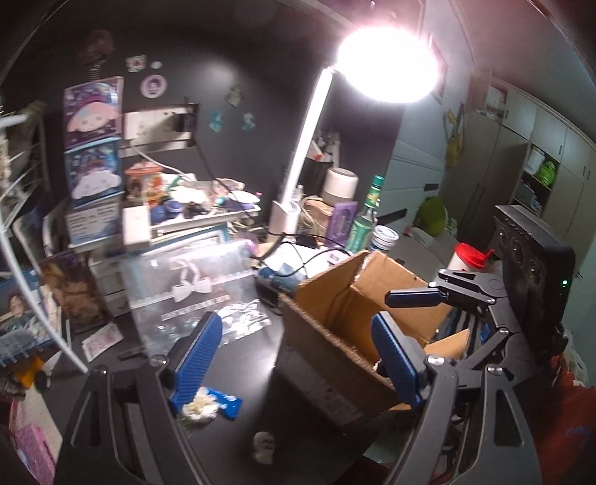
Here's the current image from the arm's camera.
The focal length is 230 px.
Looking at this photo, what's the depth of the white desk lamp at (303, 148)? In cm, please. No need to be exact. Say it as you would aloud.
Answer:
forty-three centimetres
Estimate the distance from the camera to the dark worktop at (257, 358). In cm, please. No need to be exact. Say it as you would aloud.
Answer:
thirty-four centimetres
How far away from the viewer does the point at (386, 246) sit? In cm, please. No need to be exact. Say it as you would aloud.
Answer:
fifty-nine centimetres
What's the 3D distance the dark worktop at (257, 358) to the white desk lamp at (303, 148)? In cm, please. No need to be exact. Say it as you would aloud.
Answer:
forty centimetres
Estimate depth: the point at (412, 285). In cm, please. No need to be exact. Say it as you would aloud.
Answer:
thirty-one centimetres
How far back from the lens is the point at (420, 326)? In cm, please. No need to be exact. Say it as you would aloud.
Answer:
twenty-nine centimetres
